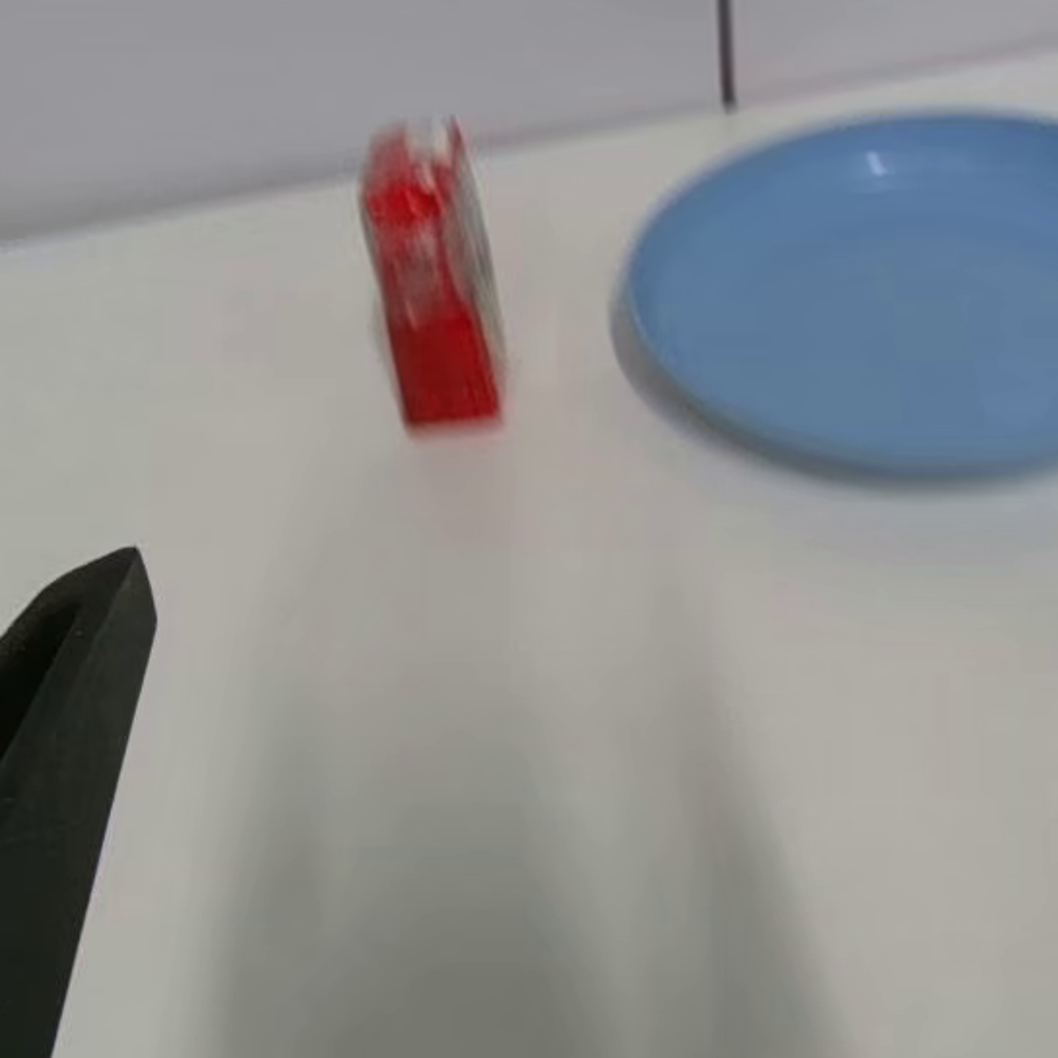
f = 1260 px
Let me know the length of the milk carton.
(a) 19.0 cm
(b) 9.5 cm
b

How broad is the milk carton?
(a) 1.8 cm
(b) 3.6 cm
b

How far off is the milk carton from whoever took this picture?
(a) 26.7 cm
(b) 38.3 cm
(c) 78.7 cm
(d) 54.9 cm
b

